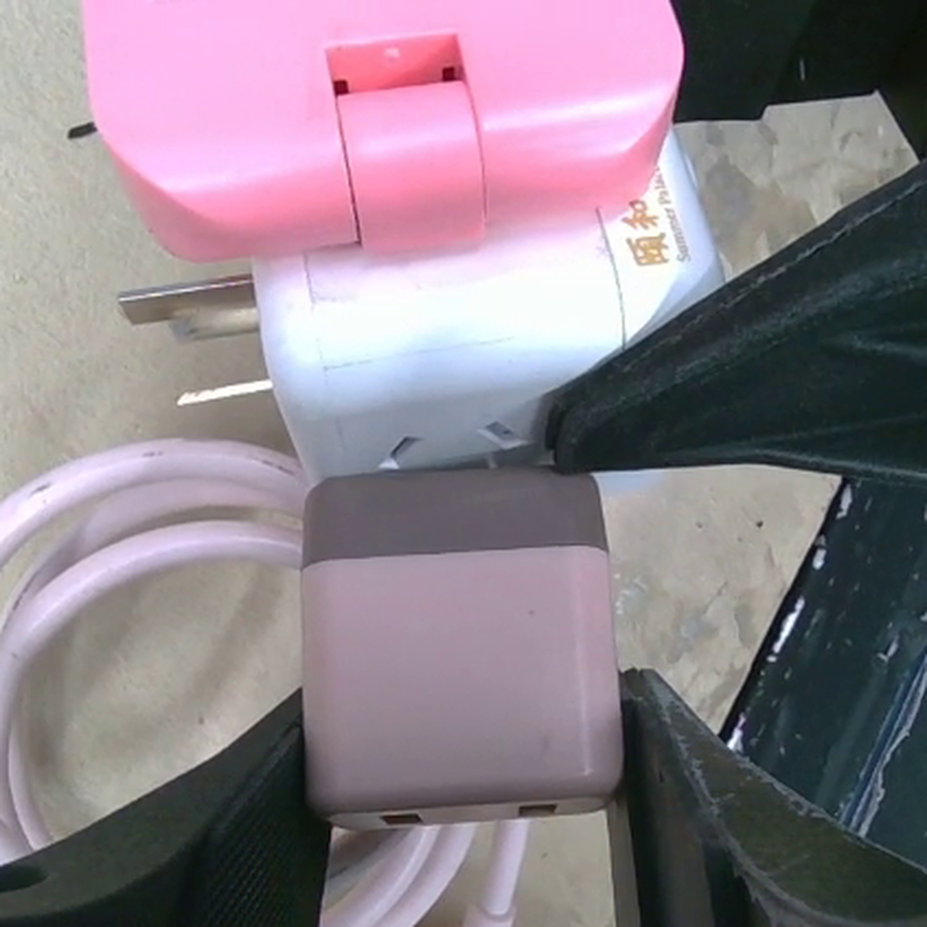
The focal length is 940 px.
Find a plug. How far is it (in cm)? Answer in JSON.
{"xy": [461, 658], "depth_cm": 11.7}
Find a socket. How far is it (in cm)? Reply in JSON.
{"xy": [472, 351], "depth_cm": 11.0}
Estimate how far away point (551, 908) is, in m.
0.263
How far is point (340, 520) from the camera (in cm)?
12.2
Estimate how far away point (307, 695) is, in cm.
11.7
